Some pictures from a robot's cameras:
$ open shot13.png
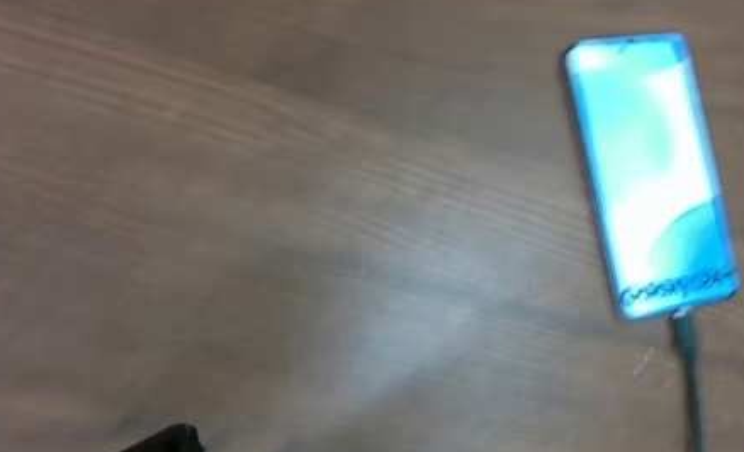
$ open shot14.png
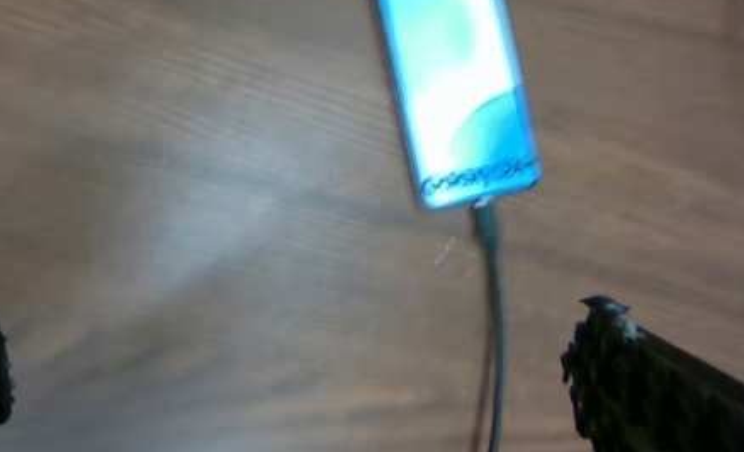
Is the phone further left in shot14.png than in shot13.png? yes
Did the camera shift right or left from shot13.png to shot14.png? right
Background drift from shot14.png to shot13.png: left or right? right
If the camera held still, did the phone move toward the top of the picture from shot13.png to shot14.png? yes
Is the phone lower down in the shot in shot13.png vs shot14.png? yes
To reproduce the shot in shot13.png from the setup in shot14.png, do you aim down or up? up
